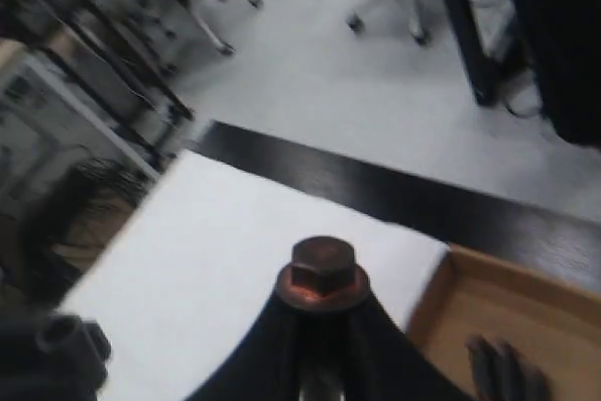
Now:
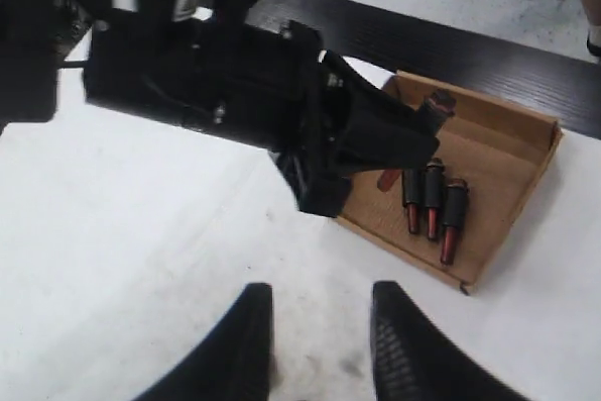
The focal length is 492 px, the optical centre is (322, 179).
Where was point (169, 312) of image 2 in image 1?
out of view
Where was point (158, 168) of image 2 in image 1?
[212, 335]
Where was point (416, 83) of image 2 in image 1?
[469, 254]
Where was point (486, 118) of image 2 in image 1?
[545, 291]
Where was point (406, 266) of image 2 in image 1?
out of view
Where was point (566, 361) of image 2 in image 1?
out of view
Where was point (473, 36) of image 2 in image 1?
[519, 206]
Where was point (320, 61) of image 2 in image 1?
moved
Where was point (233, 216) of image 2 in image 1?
hidden
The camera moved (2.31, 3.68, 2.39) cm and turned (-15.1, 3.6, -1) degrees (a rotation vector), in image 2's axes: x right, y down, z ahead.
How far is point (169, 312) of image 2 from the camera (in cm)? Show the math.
Same point in image 1: out of view, so can't triangulate
Depth ≈ 49.9 cm
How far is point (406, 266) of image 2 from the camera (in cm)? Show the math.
Same point in image 1: out of view, so can't triangulate
Depth ≈ 43.1 cm
